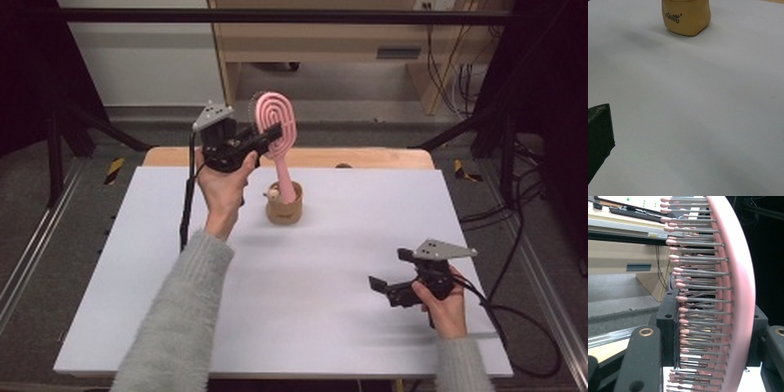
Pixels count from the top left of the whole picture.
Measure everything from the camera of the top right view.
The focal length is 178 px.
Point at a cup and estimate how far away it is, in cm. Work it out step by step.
Location: (685, 15)
Edges: (663, 18), (710, 18)
Apparent span = 710 - 663 = 47 px
Real span ~ 7.9 cm
Depth = focal length * real span / apparent span = 178 * 7.9 / 47 = 29.9 cm
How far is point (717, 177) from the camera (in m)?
0.146
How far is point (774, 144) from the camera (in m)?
0.156
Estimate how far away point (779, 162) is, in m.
0.145
